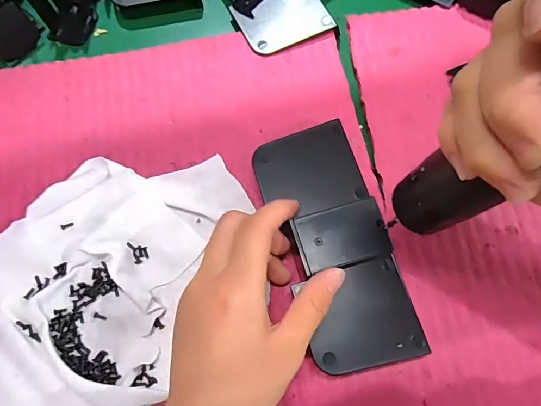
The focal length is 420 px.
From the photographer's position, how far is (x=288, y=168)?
0.945 feet

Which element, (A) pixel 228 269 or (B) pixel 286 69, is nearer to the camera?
(A) pixel 228 269

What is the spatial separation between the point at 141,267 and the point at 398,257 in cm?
17.7

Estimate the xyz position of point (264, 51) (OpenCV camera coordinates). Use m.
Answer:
(-0.005, -0.123, 0.339)

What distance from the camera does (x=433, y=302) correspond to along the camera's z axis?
0.912 ft

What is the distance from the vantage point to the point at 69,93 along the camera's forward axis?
0.334 metres

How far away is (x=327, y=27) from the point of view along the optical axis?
33.9 centimetres

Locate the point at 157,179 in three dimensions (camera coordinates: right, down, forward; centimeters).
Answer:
(-8.2, -1.7, 30.4)

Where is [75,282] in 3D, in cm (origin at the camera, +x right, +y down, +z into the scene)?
(-13.1, 5.4, 28.3)

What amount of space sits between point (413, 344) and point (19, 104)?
0.337 meters

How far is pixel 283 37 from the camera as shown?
1.111 ft

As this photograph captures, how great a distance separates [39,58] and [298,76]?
215 millimetres

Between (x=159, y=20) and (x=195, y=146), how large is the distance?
0.129 metres

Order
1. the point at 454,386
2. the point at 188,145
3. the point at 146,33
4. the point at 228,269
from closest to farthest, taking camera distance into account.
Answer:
the point at 228,269, the point at 454,386, the point at 188,145, the point at 146,33

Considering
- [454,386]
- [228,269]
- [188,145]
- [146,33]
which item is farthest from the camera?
[146,33]

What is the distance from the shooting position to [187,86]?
0.335m

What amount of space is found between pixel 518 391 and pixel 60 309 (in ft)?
0.982

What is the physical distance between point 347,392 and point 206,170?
0.588 feet

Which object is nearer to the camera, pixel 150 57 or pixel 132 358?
pixel 132 358

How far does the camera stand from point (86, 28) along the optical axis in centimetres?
35.5

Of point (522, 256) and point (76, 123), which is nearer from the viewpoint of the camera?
point (522, 256)

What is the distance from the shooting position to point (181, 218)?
0.964 feet

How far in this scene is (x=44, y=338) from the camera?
0.883 feet
